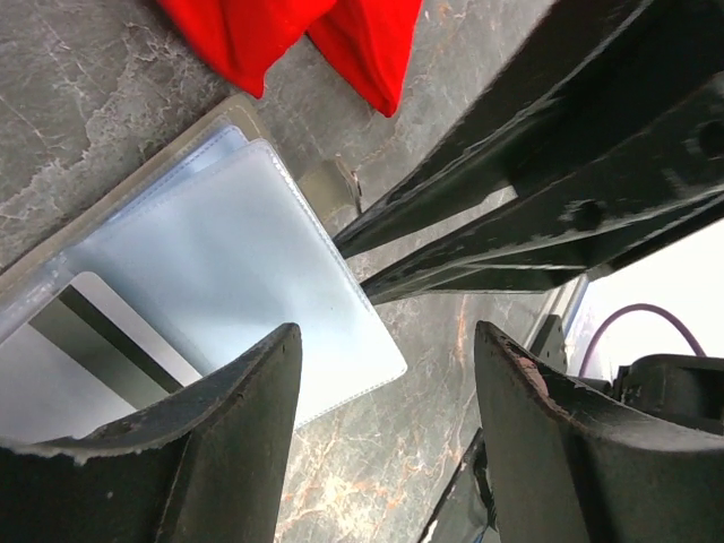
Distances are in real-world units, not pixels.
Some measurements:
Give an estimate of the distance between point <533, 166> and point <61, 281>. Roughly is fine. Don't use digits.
Six inches.
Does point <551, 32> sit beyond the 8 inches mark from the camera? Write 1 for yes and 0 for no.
0
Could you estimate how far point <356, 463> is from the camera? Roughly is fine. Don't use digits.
Nine inches.
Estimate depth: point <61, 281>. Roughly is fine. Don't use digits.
Five inches.
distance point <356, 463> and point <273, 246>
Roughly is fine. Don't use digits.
Five inches.
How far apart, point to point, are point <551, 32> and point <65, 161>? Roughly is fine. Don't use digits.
Five inches.
